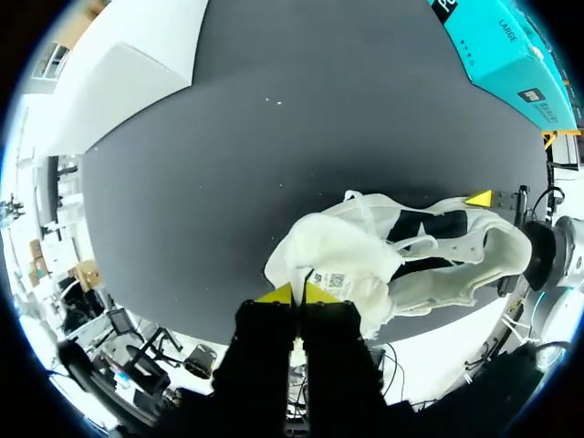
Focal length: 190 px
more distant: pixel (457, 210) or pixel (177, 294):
pixel (177, 294)
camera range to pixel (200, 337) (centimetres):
26
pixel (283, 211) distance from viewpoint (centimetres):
21
